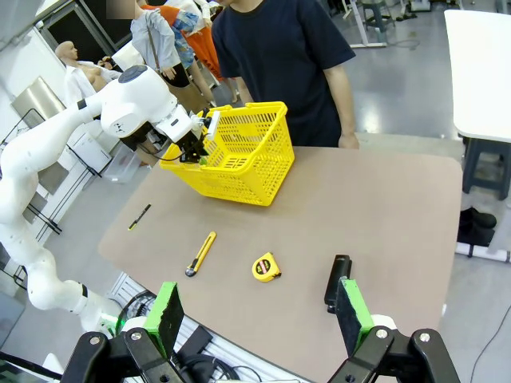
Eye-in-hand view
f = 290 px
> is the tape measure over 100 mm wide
No.
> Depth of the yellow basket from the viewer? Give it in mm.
649 mm.
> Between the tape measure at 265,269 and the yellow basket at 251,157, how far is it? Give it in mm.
256 mm.
